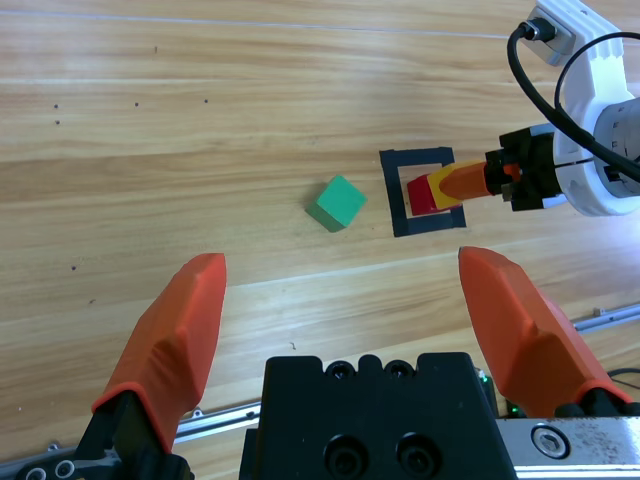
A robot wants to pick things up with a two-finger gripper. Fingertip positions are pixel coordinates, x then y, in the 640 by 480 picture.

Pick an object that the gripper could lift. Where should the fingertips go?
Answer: [[309, 187], [354, 225]]

